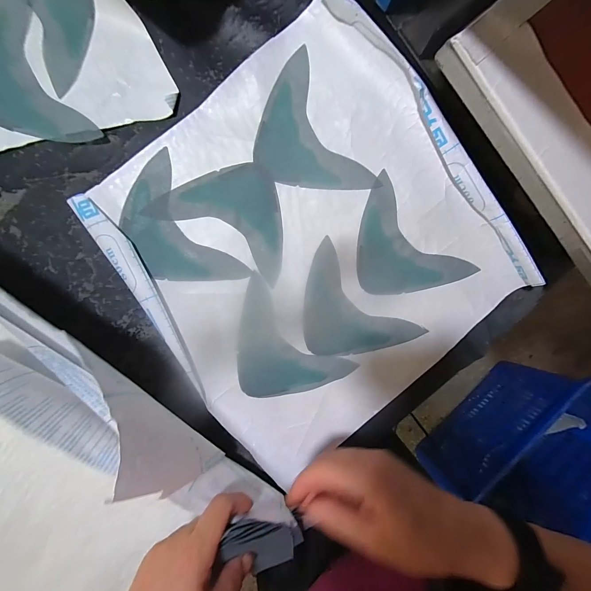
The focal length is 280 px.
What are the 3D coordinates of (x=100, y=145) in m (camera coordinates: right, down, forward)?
(-0.218, -0.168, 0.317)

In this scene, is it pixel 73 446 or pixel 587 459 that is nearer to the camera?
pixel 73 446

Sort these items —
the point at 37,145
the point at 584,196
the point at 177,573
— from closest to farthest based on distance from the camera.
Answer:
1. the point at 177,573
2. the point at 584,196
3. the point at 37,145

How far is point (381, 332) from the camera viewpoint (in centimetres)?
37.5

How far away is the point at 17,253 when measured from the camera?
1.049ft

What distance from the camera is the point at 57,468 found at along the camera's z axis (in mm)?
324

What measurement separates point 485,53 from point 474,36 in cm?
1.7

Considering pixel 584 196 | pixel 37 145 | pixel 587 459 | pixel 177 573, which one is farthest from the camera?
pixel 587 459

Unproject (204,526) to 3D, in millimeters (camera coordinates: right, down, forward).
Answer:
(-76, 195, 239)

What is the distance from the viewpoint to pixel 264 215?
0.352m

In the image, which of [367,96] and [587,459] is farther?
[587,459]

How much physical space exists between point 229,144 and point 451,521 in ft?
1.376

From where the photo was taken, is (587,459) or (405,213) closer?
(405,213)

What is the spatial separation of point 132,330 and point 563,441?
1482 millimetres

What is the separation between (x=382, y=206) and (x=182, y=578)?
0.404 m

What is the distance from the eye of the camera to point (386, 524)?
0.213 meters

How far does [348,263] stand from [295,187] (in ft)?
0.382

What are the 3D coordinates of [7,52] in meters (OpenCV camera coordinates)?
(-0.305, -0.258, 0.301)

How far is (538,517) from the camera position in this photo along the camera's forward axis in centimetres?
106.8

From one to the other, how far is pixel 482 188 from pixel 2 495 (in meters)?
0.651

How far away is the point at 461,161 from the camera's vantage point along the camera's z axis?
33.0 cm

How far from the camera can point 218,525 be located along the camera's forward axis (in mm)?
243

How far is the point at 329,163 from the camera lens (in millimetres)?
351
